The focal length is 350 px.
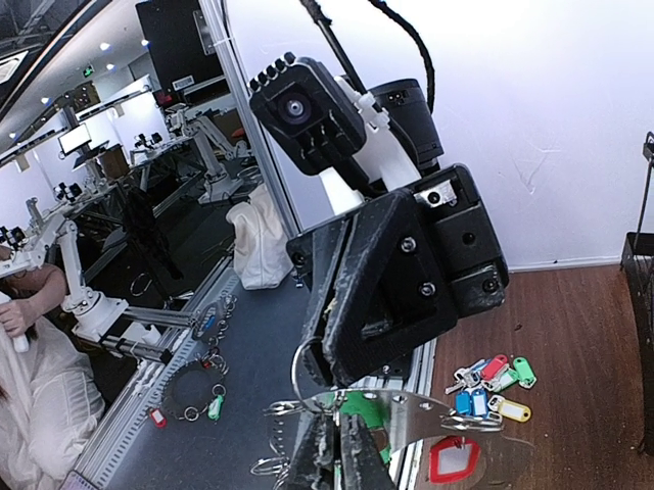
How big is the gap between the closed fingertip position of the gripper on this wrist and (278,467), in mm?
418

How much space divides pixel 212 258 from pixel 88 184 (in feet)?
5.38

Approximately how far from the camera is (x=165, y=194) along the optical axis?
12.365ft

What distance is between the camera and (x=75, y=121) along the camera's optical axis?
8.552 feet

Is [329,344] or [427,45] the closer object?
[329,344]

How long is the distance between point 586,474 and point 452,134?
22.30 inches

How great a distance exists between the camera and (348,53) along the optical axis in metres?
0.54

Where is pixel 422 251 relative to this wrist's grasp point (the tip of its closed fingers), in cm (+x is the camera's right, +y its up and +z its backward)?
(3.6, 5.1, -4.9)

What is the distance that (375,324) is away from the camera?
14.5 cm

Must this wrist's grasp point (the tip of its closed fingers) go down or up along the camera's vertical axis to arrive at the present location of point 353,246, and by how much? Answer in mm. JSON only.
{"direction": "up", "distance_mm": 53}

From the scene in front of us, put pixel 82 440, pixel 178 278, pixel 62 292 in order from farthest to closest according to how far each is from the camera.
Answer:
pixel 178 278 → pixel 62 292 → pixel 82 440

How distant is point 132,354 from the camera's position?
0.69 m

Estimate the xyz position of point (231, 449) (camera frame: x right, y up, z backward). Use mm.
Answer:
(-153, -318, -451)

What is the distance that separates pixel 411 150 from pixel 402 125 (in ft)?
0.14

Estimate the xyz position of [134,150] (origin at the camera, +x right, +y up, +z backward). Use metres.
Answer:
(-2.182, 1.010, -3.335)

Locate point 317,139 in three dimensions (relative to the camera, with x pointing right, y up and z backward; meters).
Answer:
(-0.006, 0.045, -0.147)

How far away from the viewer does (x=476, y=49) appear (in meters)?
0.47

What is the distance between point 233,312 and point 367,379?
35.7 cm

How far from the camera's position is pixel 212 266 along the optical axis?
8.063 ft

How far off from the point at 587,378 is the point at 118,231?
2423 mm

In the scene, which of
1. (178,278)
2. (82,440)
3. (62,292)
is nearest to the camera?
(82,440)

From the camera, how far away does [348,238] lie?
0.465 feet

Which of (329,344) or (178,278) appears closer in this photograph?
(329,344)

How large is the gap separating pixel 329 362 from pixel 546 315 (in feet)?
1.78

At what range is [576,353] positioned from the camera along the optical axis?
0.41 metres

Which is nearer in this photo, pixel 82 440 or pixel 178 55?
pixel 82 440

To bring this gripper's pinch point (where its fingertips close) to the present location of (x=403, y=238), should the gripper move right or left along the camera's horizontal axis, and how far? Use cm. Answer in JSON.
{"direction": "right", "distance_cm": 2.7}
